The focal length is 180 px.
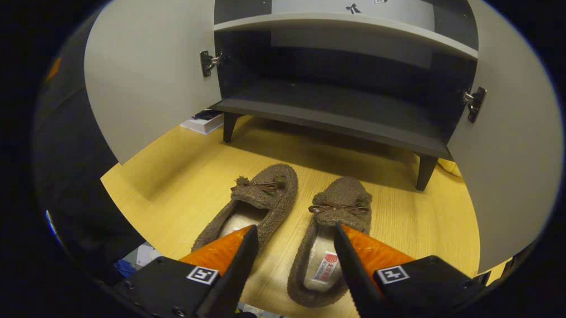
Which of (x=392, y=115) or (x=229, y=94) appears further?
(x=229, y=94)

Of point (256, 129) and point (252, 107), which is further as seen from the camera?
point (256, 129)

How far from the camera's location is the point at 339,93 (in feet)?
1.260

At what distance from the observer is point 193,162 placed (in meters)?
0.376

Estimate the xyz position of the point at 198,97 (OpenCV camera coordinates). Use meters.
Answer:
(-0.162, -0.131, 0.293)

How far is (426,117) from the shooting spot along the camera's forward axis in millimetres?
296

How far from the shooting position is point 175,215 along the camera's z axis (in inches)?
10.33

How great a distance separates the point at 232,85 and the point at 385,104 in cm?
35.7

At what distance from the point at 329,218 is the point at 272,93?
1.056 ft

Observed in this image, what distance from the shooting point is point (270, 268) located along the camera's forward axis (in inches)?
7.84

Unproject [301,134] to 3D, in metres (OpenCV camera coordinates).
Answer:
(0.047, -0.071, 0.455)

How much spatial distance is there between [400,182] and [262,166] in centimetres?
29.4

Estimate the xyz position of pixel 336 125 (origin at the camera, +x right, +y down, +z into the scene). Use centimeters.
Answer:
(8.3, -5.9, 26.3)

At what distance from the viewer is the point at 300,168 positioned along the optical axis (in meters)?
0.356

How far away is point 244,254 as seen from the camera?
0.102 m

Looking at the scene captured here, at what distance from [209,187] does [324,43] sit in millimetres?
509

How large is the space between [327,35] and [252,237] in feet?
1.787

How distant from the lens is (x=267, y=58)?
0.460 meters

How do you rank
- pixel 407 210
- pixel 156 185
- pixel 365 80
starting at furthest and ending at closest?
pixel 365 80 → pixel 156 185 → pixel 407 210

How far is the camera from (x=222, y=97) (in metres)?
0.352

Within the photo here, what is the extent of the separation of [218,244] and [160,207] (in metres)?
0.257

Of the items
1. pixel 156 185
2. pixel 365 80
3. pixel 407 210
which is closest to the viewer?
pixel 407 210

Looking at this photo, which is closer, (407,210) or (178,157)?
(407,210)
